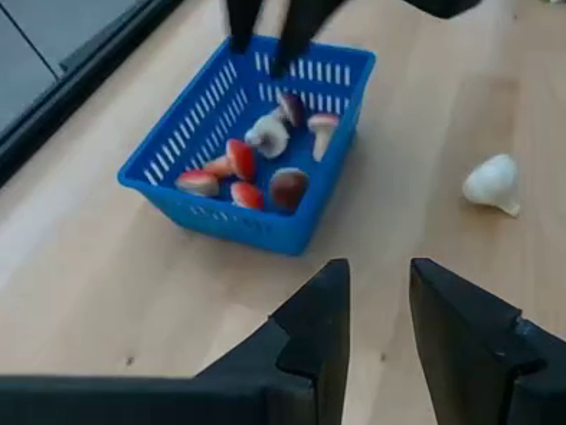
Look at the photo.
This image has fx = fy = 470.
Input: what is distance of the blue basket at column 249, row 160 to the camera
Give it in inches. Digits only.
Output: 12.4
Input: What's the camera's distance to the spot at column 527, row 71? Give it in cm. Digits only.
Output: 36.4
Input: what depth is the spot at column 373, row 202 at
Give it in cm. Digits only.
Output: 30.6
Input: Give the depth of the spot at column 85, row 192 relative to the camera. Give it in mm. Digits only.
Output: 349
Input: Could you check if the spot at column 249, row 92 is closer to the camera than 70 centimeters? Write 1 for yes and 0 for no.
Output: 1
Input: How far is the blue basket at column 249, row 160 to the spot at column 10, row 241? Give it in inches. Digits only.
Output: 6.6
